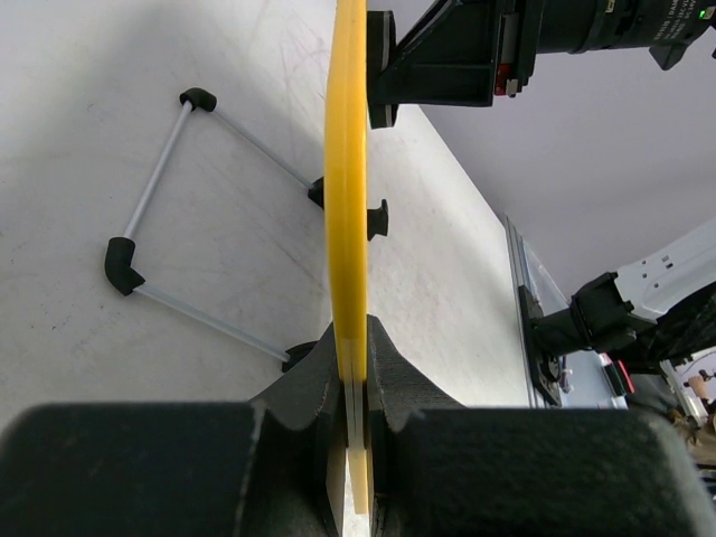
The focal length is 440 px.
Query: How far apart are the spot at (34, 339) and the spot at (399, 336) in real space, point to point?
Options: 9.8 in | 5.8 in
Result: 9.8 in
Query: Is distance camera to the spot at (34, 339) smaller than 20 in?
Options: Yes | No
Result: Yes
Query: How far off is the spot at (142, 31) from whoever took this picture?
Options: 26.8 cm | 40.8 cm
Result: 26.8 cm
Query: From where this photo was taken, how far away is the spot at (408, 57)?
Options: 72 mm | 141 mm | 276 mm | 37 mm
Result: 276 mm
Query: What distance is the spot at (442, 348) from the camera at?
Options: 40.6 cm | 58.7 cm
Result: 40.6 cm
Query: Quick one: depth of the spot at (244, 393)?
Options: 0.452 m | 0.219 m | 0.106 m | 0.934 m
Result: 0.219 m
